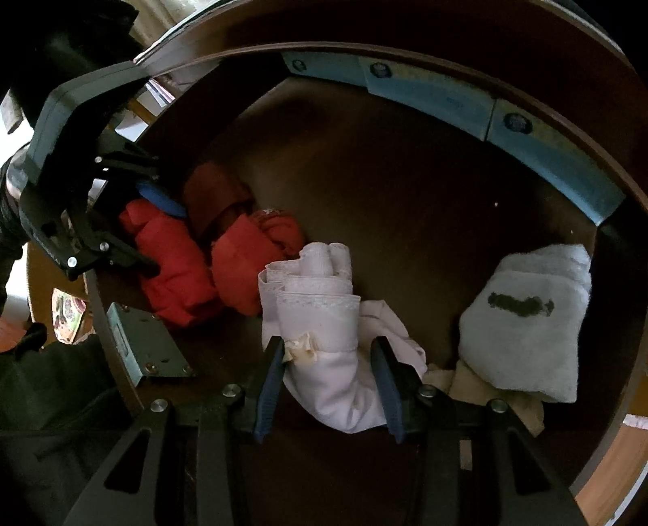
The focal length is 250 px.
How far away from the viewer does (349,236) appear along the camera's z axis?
0.166 metres

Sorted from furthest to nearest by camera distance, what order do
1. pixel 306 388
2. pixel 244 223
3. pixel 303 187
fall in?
pixel 303 187, pixel 244 223, pixel 306 388

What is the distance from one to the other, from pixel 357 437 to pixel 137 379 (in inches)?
4.80

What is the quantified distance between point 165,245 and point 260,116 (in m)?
0.185

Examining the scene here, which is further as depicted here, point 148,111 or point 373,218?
point 148,111

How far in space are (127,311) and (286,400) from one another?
11.1 cm

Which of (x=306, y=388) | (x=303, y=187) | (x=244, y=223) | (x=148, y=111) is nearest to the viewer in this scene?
(x=306, y=388)

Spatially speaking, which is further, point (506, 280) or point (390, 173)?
point (390, 173)

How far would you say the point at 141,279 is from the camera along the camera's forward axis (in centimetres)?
14.8

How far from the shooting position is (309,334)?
0.328 feet

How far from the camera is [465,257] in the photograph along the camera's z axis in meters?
0.140

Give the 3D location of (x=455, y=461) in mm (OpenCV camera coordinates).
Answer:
(33, 47, 44)

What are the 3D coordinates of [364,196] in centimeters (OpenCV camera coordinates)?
(2.7, -6.0, 17.2)

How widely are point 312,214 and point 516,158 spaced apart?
0.177m

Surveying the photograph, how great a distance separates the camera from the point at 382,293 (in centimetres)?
14.9

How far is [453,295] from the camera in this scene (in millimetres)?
137

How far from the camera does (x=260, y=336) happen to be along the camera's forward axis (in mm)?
162

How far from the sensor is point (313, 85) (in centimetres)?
23.1

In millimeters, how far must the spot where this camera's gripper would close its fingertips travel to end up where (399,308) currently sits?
49

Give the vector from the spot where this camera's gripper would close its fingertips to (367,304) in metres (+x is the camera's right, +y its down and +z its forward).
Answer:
(0.021, -0.022, 0.005)

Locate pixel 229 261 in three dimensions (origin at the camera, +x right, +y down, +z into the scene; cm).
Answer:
(-6.0, -1.1, 14.5)

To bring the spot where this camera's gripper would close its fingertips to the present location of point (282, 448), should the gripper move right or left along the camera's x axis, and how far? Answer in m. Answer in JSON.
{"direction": "left", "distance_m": 0.029}

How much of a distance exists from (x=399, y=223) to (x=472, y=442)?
0.135 meters

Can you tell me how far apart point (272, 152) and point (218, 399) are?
213mm

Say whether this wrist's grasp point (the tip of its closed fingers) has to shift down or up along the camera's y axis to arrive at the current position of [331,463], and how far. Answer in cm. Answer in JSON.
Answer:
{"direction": "down", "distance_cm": 7.8}

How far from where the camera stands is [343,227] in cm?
16.9
